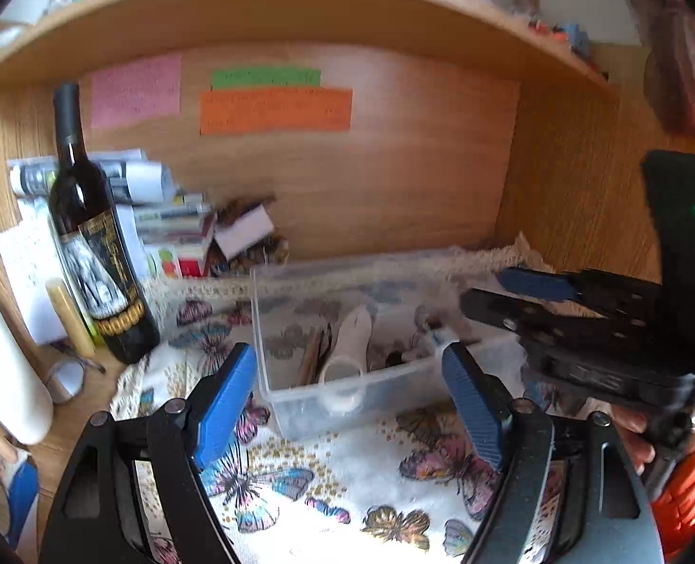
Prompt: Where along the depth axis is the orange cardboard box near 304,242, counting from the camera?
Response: Not in this picture

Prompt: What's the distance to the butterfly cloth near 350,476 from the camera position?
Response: 18.7 centimetres

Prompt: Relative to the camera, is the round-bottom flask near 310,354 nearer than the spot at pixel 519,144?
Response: Round-bottom flask not visible

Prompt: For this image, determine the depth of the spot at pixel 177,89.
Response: 27.1 centimetres

